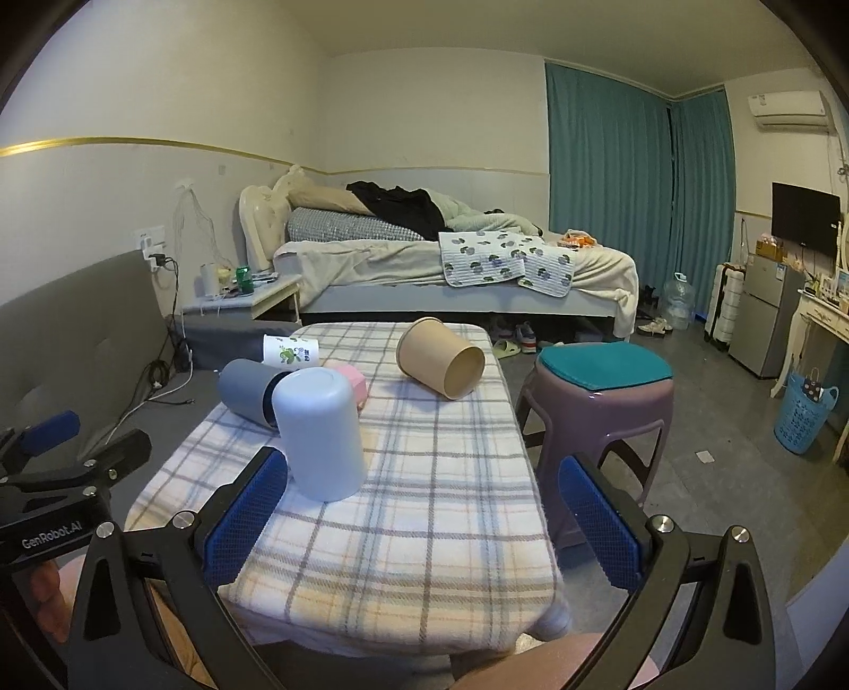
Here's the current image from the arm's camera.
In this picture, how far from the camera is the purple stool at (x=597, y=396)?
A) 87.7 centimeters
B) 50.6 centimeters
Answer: B
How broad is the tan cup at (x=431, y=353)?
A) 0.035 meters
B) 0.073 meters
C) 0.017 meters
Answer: B
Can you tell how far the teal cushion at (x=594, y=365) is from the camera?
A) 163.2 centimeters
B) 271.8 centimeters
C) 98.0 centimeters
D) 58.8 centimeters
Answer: D
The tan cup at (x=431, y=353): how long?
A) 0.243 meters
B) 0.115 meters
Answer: B
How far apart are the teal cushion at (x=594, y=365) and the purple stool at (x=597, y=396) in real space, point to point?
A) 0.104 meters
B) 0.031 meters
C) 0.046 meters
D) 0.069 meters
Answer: A
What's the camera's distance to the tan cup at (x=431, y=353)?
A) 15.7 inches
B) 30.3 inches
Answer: A
